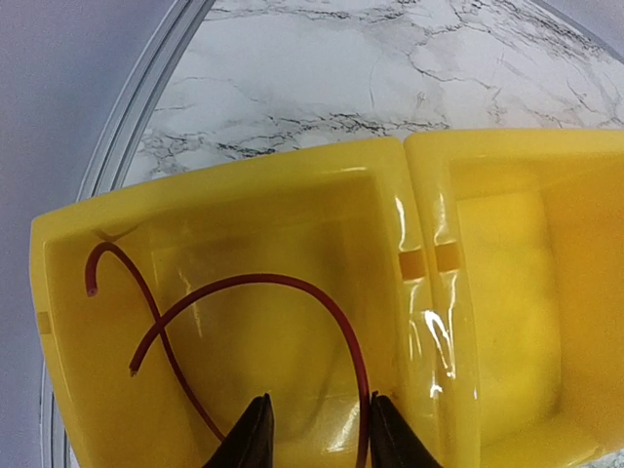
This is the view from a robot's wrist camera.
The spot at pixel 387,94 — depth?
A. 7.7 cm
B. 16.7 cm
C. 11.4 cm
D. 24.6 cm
B

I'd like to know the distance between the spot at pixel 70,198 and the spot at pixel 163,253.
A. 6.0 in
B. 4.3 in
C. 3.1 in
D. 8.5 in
B

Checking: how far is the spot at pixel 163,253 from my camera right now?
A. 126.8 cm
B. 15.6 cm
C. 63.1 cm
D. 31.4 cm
B

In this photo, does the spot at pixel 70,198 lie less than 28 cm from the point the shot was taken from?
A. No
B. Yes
B

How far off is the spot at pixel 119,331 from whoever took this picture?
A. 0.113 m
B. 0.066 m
A

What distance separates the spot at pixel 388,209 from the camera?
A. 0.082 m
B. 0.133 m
A

